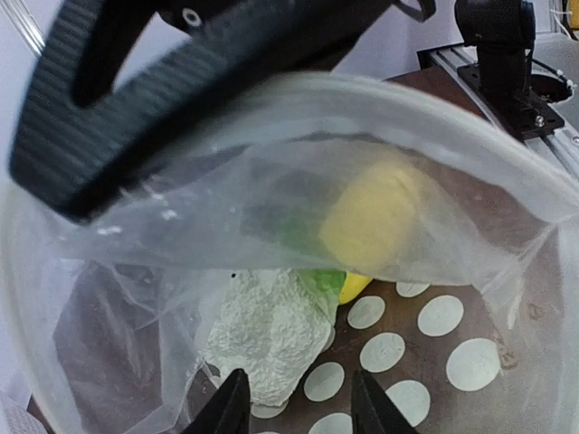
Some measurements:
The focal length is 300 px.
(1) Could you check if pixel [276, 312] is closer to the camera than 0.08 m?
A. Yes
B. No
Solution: B.
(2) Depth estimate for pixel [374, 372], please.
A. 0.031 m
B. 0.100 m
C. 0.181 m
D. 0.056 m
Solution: C.
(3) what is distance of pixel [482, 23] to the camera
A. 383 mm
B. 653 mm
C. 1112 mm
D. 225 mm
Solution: D.
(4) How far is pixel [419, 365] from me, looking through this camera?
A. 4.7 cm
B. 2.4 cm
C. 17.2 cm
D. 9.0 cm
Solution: C.
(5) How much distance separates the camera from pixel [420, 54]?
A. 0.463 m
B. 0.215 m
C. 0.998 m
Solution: A.
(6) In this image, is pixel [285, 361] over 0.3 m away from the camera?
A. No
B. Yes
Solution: A.
